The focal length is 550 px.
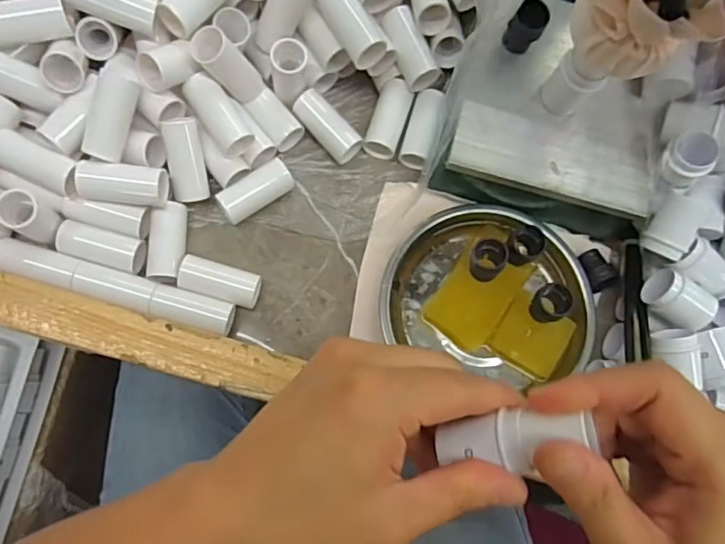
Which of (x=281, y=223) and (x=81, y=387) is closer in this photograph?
(x=281, y=223)

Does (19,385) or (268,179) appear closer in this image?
(268,179)

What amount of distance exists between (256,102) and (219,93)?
0.089 ft

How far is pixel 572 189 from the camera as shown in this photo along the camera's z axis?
1.080ft

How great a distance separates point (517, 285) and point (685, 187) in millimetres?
111

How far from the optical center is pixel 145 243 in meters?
0.33

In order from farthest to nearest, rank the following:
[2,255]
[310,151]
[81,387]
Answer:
[81,387] → [310,151] → [2,255]

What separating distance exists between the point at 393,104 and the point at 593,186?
13.2 centimetres

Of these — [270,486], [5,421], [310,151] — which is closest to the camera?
[270,486]

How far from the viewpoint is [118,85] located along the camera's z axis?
0.31 meters

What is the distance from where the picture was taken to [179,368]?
307 mm

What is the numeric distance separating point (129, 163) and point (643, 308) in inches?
12.44

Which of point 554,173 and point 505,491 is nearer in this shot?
point 505,491

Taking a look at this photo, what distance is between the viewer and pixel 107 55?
0.33 meters

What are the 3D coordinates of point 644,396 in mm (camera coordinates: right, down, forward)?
(96, 43, 185)

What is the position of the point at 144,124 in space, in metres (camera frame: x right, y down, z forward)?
(-0.126, -0.083, 0.329)

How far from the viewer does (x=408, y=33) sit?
353 mm

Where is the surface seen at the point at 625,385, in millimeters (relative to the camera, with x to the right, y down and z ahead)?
(90, 40, 187)

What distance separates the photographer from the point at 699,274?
0.33m

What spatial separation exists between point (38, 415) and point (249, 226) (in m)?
0.29

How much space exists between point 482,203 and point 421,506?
0.22 meters

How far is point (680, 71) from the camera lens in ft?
1.10

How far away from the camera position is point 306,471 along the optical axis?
17.3 cm
